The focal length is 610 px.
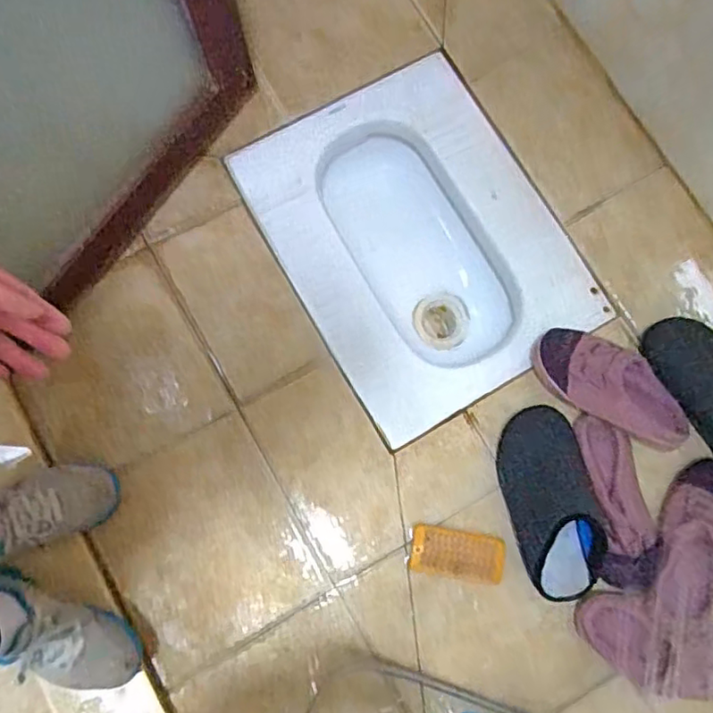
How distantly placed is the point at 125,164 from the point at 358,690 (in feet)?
2.623

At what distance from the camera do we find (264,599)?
0.856 meters

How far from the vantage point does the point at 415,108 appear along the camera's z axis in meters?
1.009

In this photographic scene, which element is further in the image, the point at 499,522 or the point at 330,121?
the point at 330,121

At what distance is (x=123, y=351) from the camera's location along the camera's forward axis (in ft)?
3.030

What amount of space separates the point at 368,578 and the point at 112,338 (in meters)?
0.524

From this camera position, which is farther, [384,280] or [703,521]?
[384,280]

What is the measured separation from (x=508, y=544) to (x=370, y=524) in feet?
0.653

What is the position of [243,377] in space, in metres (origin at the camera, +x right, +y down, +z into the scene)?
(-0.171, 0.032, 0.923)

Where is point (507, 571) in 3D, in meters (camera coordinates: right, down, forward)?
(0.214, 0.304, 0.861)

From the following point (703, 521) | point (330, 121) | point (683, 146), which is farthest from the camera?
point (330, 121)

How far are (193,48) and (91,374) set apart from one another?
1.587 feet

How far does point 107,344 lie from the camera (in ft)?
3.031

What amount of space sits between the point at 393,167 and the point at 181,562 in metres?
0.700

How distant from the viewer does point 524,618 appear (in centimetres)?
85.0

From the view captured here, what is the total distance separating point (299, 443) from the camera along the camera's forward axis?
2.898 ft

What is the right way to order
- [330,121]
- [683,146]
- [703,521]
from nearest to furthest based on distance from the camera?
[703,521] < [683,146] < [330,121]

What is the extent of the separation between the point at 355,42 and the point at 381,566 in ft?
2.751

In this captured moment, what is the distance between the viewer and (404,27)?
100.2cm

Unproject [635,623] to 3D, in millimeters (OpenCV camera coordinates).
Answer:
(380, 363, 829)

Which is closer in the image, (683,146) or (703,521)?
(703,521)

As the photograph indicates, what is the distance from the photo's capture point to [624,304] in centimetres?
94.2

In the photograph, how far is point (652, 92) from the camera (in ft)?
2.916
